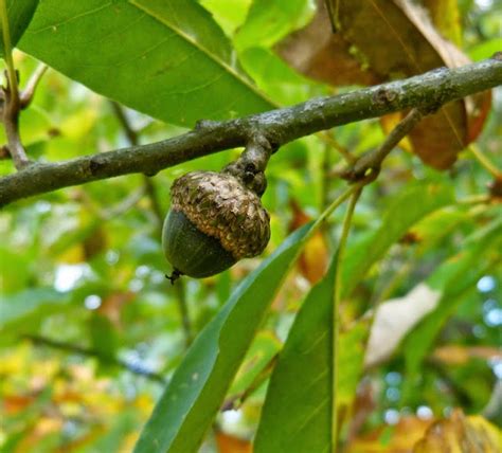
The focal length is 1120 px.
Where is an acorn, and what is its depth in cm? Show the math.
Location: (216, 219)
Edges: (169, 278), (267, 158)
Span in the image = √((267 − 169)² + (278 − 158)²) = 155 px
True span ≈ 2.0 cm
Distance from the camera = focal length × true span / span in the image = 1120 × 2.0 / 155 = 14.5 cm
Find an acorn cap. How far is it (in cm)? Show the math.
Location: (223, 211)
Edges: (178, 178), (266, 243)
Span in the image = √((266 − 178)² + (243 − 178)²) = 109 px
True span ≈ 1.4 cm
Distance from the camera = focal length × true span / span in the image = 1120 × 1.4 / 109 = 14.4 cm
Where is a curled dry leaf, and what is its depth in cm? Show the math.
Location: (397, 322)
Edges: (364, 366), (429, 287)
Span in the image = √((429 − 364)² + (366 − 287)²) = 102 px
True span ≈ 2.2 cm
Distance from the camera = focal length × true span / span in the image = 1120 × 2.2 / 102 = 24.2 cm
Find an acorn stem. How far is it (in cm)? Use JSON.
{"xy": [252, 164], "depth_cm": 14.3}
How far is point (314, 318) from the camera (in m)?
0.178
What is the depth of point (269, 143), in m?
0.146
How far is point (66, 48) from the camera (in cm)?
16.1
